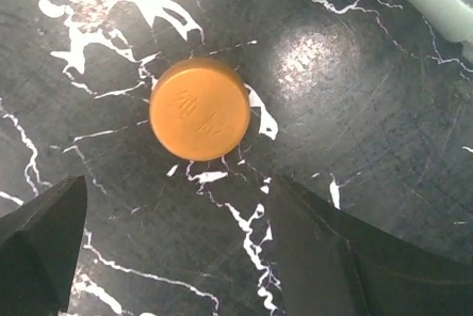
How wide is the orange-yellow cap from the gripper's point of view (mm)?
39 millimeters

Work out how far the orange-yellow cap is from the camera's viewpoint. (Unit: mm)
178 millimeters

